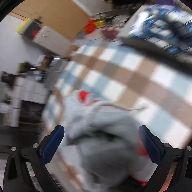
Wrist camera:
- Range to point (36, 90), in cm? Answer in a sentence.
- Looking through the camera, point (36, 90) is about 123.4 centimetres away.
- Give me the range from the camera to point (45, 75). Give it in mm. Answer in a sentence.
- Point (45, 75) is at a depth of 1043 millimetres.
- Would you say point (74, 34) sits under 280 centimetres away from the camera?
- yes
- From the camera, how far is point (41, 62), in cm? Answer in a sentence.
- The z-distance from the camera to point (41, 62) is 103.9 centimetres.
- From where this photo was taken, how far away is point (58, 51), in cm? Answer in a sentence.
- The distance between the lens and point (58, 51) is 117.9 centimetres.
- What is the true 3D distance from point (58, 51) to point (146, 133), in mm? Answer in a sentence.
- The 3D distance between point (58, 51) and point (146, 133) comes to 1448 millimetres.
